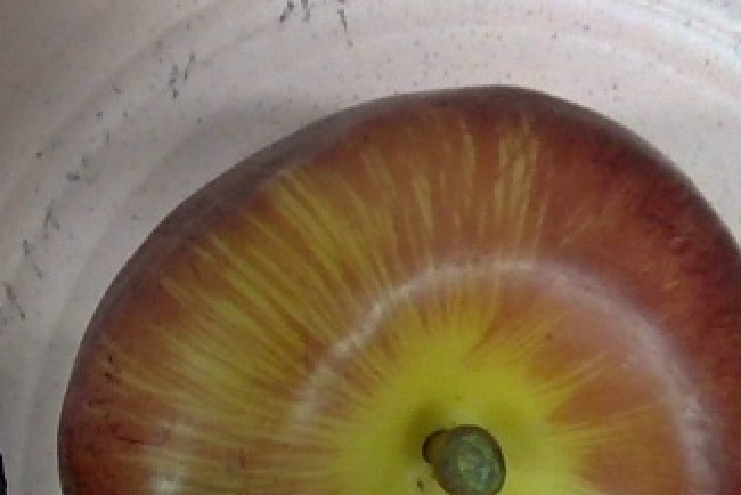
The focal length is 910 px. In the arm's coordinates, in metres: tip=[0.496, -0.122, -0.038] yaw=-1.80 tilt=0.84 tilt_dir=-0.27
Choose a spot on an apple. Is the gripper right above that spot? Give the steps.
Apple: pixel (438, 464)
Going straight down, the gripper lands at: (380, 459)
Error right in the image ≈ 0.001 m
Error up in the image ≈ -0.004 m
Image right, in the arm's axes = (cos(yaw), sin(yaw)) = (cos(-1.80), sin(-1.80)) = (-0.227, -0.974)
Image up, in the arm's axes = (-sin(yaw), cos(yaw)) = (0.974, -0.227)
Move = error right · image right + error up · image up = 0.001 · (-0.227, -0.974) + (-0.004) · (0.974, -0.227) = (-0.004, 0.000) m
Goal = tip + move = (0.496, -0.122) + (-0.004, 0.000) = (0.492, -0.122) m
Length of the move = √((-0.004)² + 0.000²) = 0.004 m
Lined up (within 0.02 m)? 0.004 < 0.02, so yes
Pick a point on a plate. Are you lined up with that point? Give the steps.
Plate: pixel (247, 33)
Going straight down, the gripper lands at: (380, 459)
Error right in the image ≈ -0.017 m
Error up in the image ≈ 0.072 m
Image right, in the arm's axes = (cos(yaw), sin(yaw)) = (cos(-1.80), sin(-1.80)) = (-0.227, -0.974)
Image up, in the arm's axes = (-sin(yaw), cos(yaw)) = (0.974, -0.227)
Move = error right · image right + error up · image up = -0.017 · (-0.227, -0.974) + 0.072 · (0.974, -0.227) = (0.074, 0.000) m
Goal = tip + move = (0.496, -0.122) + (0.074, 0.000) = (0.570, -0.122) m
Length of the move = √(0.074² + 0.000²) = 0.074 m
Lined up (within 0.02 m)? 0.074 ≥ 0.02, so no
